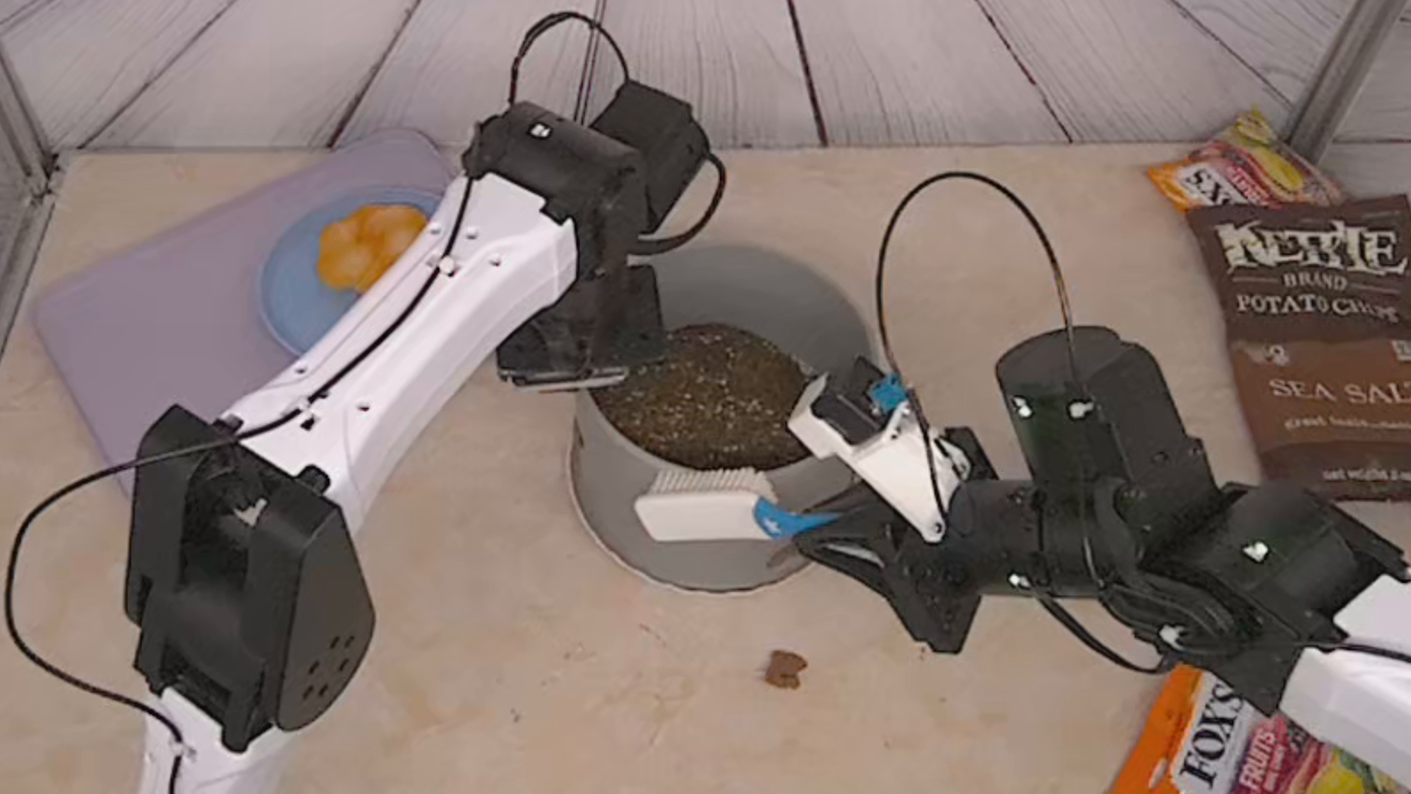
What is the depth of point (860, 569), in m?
0.716
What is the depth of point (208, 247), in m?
1.175
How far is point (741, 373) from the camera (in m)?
0.972
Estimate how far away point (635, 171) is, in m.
0.657
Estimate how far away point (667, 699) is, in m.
0.908
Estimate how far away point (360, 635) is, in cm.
58.3
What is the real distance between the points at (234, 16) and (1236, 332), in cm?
87.4
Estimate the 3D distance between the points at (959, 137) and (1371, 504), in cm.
46.8
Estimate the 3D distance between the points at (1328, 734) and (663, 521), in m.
0.385
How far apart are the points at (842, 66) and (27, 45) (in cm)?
72.0
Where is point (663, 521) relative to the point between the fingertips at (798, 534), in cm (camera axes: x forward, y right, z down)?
7.0, -7.1, 0.7
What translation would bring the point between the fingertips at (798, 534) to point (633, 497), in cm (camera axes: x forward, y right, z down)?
7.0, -9.0, -0.8
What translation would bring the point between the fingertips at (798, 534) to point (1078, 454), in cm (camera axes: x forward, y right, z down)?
-18.0, 9.1, -7.2
